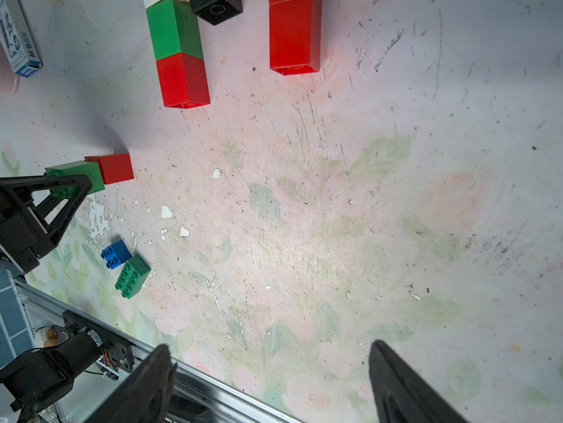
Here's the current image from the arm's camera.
lateral correction for the green brick at (x=172, y=20): Left.
the green brick at (x=172, y=20) camera distance: 8.4 inches.
gripper tip distance to the blue square brick at (x=117, y=254): 14.0 inches.
